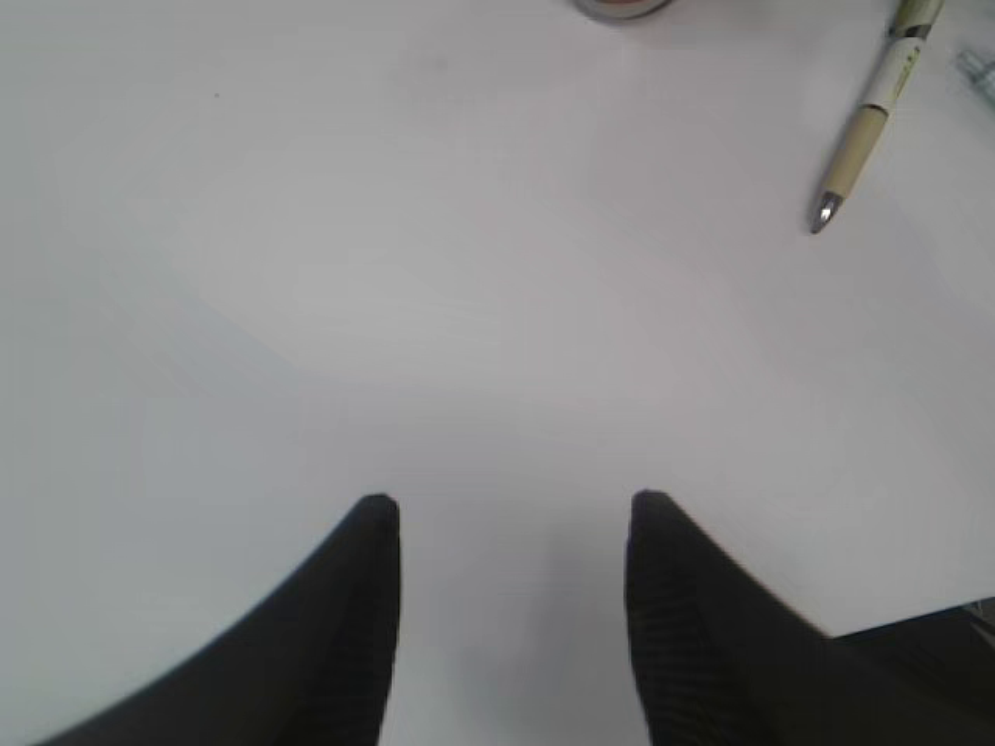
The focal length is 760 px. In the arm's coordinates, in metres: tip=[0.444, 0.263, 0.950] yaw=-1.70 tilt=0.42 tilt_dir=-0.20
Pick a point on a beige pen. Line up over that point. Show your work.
Beige pen: pixel (910, 42)
Spot straight below the gripper: (491, 450)
Offset right in the picture ≈ 0.163 m
Offset up in the picture ≈ 0.163 m
Picture right, in the arm's axes = (cos(yaw), sin(yaw)) = (cos(-1.70), sin(-1.70)) = (-0.129, -0.992)
Picture up, in the arm's axes = (-sin(yaw), cos(yaw)) = (0.992, -0.129)
Move = offset right · picture right + offset up · picture up = 0.163 · (-0.129, -0.992) + 0.163 · (0.992, -0.129) = (0.141, -0.183) m
Goal = tip + move = (0.444, 0.263) + (0.141, -0.183) = (0.585, 0.080) m
Length of the move = √(0.141² + (-0.183)²) = 0.231 m
Lined up before the move (within 0.02 m)? 0.231 ≥ 0.02, so no
